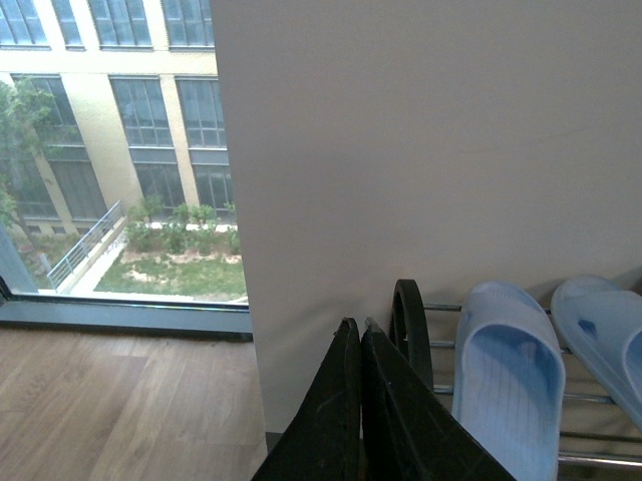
Operator: What's the camera's distance to the spot at pixel [581, 27]?
Robot: ~0.350 m
Operator: What is the direct line distance between the spot at pixel [44, 363] and the spot at pixel [282, 439]?
Robot: ~1.239 m
Operator: depth check: the spot at pixel [44, 363] vs the spot at pixel [404, 368], which is farther
Robot: the spot at pixel [44, 363]
Operator: Tell me the distance between the spot at pixel [65, 371] and the spot at pixel [552, 372].
Robot: ~1.098 m
Operator: Looking at this photo, what's the depth of the spot at pixel [65, 371]?
Robot: ~1.013 m
